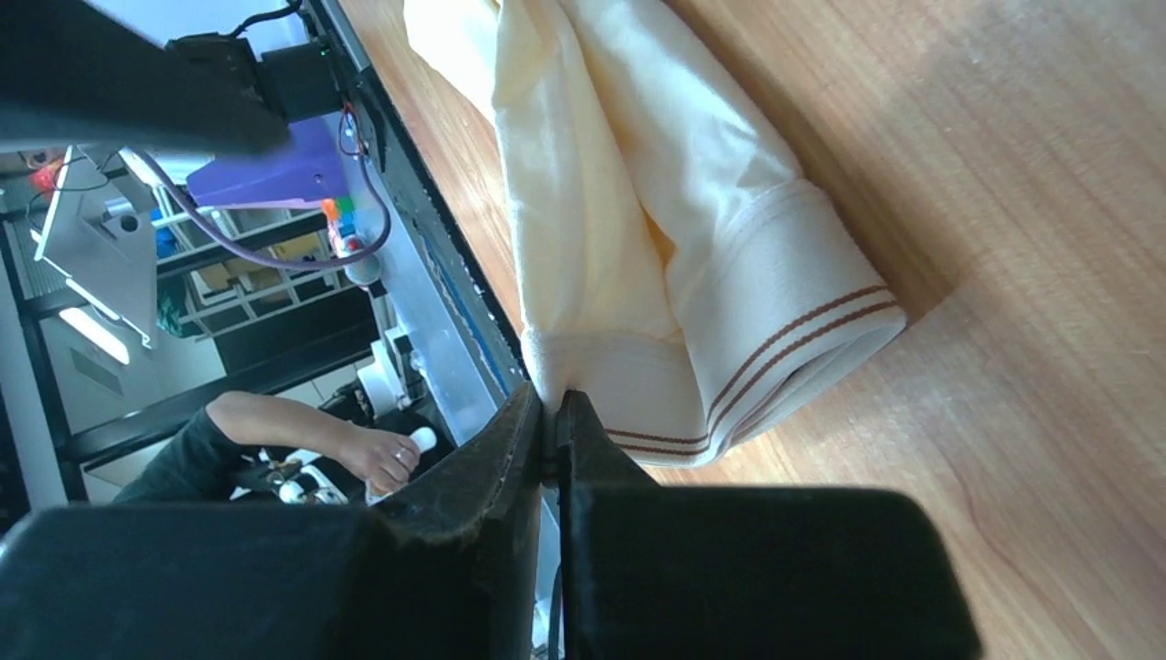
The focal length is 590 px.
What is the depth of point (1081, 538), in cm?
10.8
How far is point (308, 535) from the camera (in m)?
0.033
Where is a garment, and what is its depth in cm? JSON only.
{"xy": [706, 296], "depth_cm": 13.6}
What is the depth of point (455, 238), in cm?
45.8
